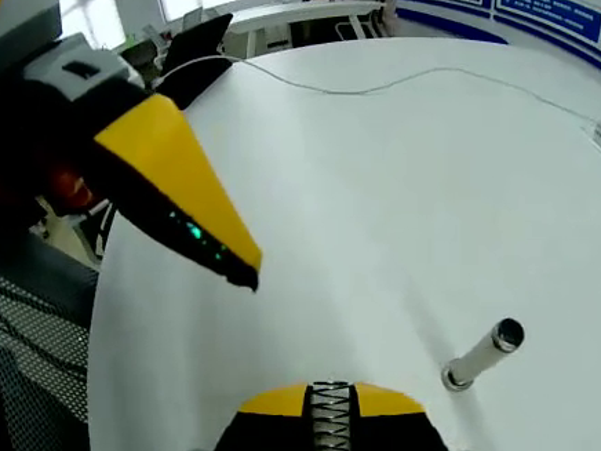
The distance between the camera and point [574, 211] comes out to 0.161 m.
Point [175, 331] has a depth from the camera of 0.154 m.
The segment joining point [128, 431] and point [574, 211] has a length of 0.356 m.
Relative to the camera, point [126, 359] sits at a depth of 0.145 m.
The straight-line distance between point [175, 331] and point [126, 359] is 0.042 m.
